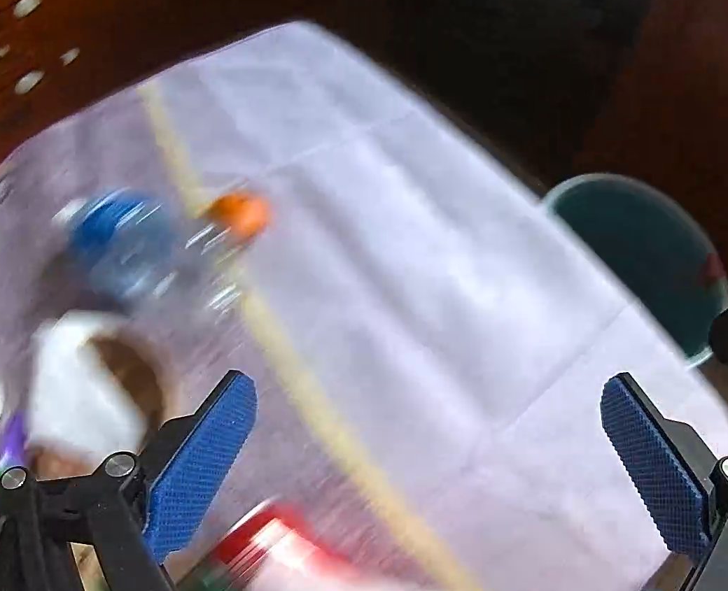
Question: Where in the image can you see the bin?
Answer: (642, 246)

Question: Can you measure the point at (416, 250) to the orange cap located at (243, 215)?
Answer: Approximately 12.4 cm

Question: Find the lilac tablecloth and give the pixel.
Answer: (439, 239)

